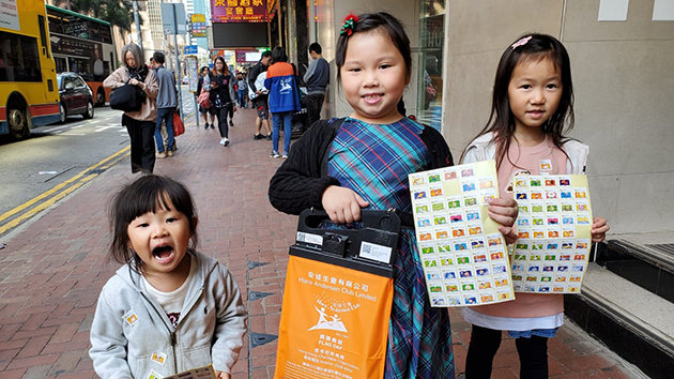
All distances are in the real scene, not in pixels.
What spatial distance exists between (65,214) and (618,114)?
19.8ft

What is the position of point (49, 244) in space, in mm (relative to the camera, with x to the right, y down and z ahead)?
(-2987, 573, 4695)

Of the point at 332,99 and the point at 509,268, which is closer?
the point at 509,268

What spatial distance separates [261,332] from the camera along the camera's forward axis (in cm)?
291

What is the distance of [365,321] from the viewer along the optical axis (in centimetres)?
124

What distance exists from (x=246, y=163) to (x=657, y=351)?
23.5 ft

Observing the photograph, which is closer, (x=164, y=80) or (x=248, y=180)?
(x=248, y=180)

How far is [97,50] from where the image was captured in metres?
22.7

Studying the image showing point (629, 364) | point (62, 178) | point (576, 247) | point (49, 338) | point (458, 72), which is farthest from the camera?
point (62, 178)

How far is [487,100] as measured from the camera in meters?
3.73

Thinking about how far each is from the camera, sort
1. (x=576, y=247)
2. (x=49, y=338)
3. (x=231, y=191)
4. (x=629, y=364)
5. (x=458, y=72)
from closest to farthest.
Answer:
(x=576, y=247)
(x=629, y=364)
(x=49, y=338)
(x=458, y=72)
(x=231, y=191)

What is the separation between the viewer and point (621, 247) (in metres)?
3.04

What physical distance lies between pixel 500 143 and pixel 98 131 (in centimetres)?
1529

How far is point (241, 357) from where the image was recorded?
8.76 feet

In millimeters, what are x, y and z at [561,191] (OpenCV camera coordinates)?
(759, 5, 1529)

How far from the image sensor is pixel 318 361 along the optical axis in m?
1.30

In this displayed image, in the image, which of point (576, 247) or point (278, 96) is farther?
point (278, 96)

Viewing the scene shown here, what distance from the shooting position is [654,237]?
315 cm

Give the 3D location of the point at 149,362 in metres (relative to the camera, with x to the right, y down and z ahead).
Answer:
(-0.64, 0.59, 1.53)

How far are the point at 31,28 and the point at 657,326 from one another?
14384 mm

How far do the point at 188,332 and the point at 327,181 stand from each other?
2.40 ft

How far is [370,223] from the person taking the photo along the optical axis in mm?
1282

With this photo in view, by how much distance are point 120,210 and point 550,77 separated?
5.11ft
